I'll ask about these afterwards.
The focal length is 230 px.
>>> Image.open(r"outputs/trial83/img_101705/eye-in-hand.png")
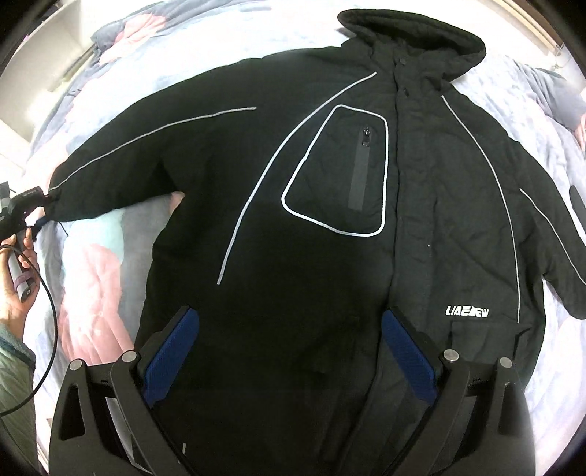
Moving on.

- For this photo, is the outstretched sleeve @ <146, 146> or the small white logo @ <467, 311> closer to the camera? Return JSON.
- {"result": "small white logo"}
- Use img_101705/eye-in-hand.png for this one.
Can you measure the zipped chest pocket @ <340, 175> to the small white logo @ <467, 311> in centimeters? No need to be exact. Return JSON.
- {"result_cm": 20}
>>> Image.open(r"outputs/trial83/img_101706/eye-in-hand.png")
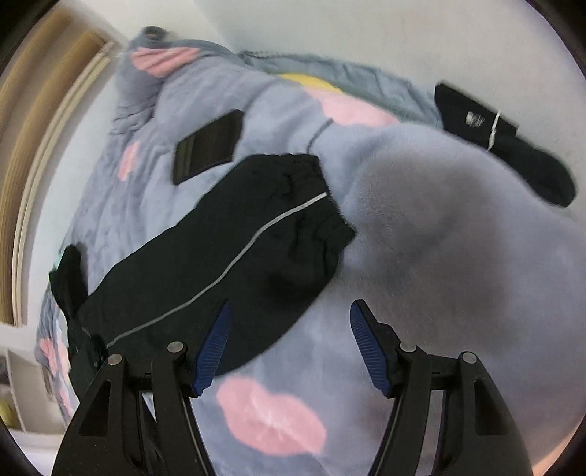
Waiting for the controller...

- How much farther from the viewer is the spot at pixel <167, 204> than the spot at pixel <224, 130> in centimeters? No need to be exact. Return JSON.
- {"result_cm": 4}
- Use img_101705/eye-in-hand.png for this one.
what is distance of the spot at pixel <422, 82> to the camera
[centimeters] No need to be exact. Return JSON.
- {"result_cm": 23}
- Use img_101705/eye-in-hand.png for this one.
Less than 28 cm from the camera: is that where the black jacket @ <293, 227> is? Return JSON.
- {"result": true}
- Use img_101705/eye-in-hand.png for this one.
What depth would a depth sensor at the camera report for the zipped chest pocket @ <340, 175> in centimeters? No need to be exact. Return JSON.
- {"result_cm": 22}
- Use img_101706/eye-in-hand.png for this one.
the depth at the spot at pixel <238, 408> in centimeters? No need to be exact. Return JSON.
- {"result_cm": 18}
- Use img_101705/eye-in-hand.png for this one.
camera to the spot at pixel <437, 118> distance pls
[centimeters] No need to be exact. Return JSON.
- {"result_cm": 23}
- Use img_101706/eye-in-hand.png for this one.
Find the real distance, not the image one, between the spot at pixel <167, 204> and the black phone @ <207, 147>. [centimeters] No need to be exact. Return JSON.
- {"result_cm": 10}
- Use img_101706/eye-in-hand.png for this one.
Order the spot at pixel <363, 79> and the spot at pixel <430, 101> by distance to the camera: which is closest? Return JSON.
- {"result": "spot at pixel <430, 101>"}
